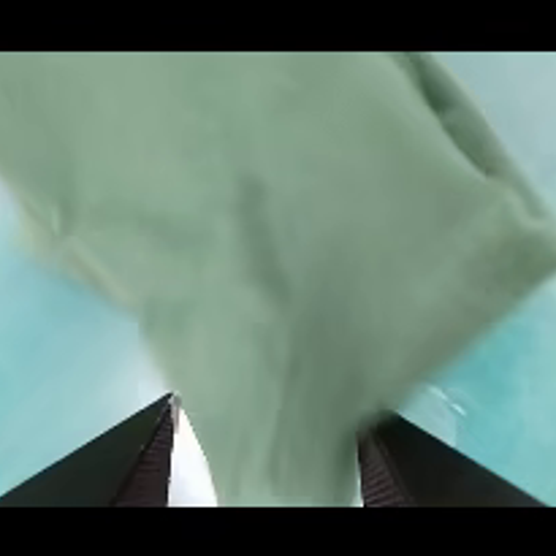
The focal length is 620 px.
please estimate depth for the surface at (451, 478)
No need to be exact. about 11 cm
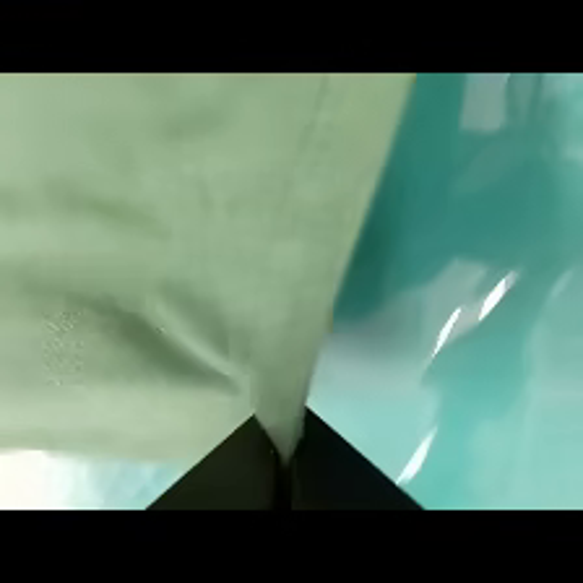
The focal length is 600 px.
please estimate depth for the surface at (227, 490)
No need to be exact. about 11 cm
